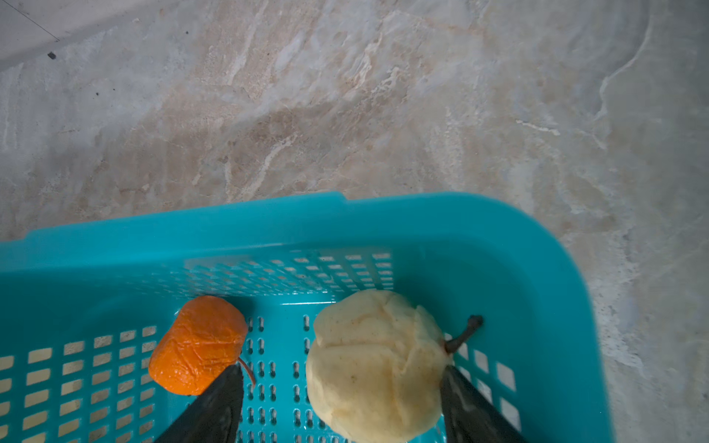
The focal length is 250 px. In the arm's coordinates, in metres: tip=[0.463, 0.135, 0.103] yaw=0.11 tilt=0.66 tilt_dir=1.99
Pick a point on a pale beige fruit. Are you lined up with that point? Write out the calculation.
Pale beige fruit: at (376, 368)
Spot straight below the gripper: (347, 365)
Gap right in the picture ≈ 0.012 m
Gap up in the picture ≈ 0.001 m
Picture right, in the arm's axes = (cos(yaw), sin(yaw)) = (cos(0.11), sin(0.11)) = (0.994, 0.110)
Picture up, in the arm's axes = (-sin(yaw), cos(yaw)) = (-0.110, 0.994)
Move = gap right × picture right + gap up × picture up = 0.012 × (0.994, 0.110) + 0.001 × (-0.110, 0.994) = (0.012, 0.002) m
Goal = tip + move = (0.463, 0.135) + (0.012, 0.002) = (0.475, 0.137) m
Length of the move = √(0.012² + 0.002²) = 0.012 m
Lined up (within 0.02 m)? 0.012 < 0.02, so yes
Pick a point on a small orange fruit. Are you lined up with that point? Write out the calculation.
Small orange fruit: at (198, 345)
Spot straight below the gripper: (347, 365)
Gap right in the picture ≈ -0.094 m
Gap up in the picture ≈ -0.002 m
Picture right, in the arm's axes = (cos(yaw), sin(yaw)) = (cos(0.11), sin(0.11)) = (0.994, 0.110)
Picture up, in the arm's axes = (-sin(yaw), cos(yaw)) = (-0.110, 0.994)
Move = gap right × picture right + gap up × picture up = -0.094 × (0.994, 0.110) + (-0.002) × (-0.110, 0.994) = (-0.093, -0.012) m
Goal = tip + move = (0.463, 0.135) + (-0.093, -0.012) = (0.370, 0.123) m
Length of the move = √((-0.093)² + (-0.012)²) = 0.094 m
Lined up (within 0.02 m)? 0.094 ≥ 0.02, so no
